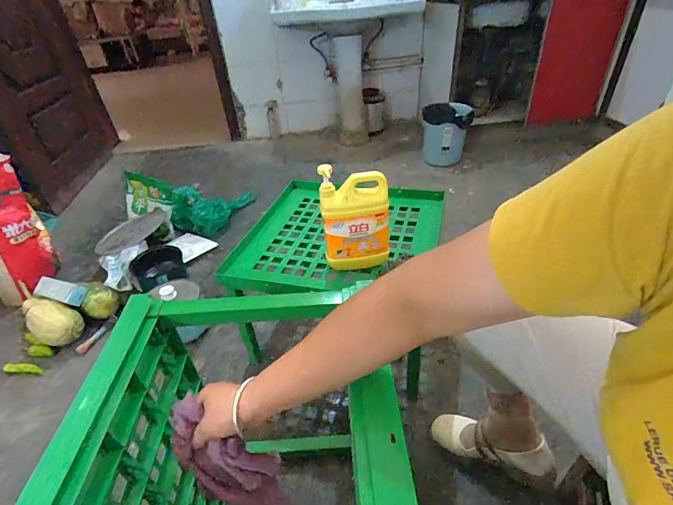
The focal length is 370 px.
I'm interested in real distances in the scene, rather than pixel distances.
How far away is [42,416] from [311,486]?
772mm

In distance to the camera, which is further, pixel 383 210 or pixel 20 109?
pixel 20 109

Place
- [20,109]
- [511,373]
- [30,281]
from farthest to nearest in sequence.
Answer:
[20,109] → [30,281] → [511,373]

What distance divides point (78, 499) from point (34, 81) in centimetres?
220.1

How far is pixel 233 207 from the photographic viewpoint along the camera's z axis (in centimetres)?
168.6

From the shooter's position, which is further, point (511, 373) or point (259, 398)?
point (511, 373)

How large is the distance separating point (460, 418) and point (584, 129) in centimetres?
205.6

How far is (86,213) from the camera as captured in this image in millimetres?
1961

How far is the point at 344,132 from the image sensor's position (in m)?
2.42

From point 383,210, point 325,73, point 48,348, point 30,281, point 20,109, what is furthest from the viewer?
point 325,73

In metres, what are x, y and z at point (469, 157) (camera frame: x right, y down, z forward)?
(0.720, -0.516, 2.017)

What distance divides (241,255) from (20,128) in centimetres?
172.4

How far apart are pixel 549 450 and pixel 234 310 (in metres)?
0.65

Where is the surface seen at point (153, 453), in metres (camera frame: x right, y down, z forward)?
(-0.260, 0.286, 0.529)

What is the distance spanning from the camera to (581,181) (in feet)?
0.80

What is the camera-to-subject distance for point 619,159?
220mm

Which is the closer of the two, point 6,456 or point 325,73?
point 6,456

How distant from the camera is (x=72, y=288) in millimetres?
1195

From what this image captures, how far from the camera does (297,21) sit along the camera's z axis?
2107 millimetres

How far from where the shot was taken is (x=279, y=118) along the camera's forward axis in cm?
267.8

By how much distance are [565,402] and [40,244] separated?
165.5 cm

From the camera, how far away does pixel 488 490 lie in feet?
2.42

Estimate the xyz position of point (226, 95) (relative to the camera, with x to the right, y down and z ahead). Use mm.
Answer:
(-705, -1001, 2381)
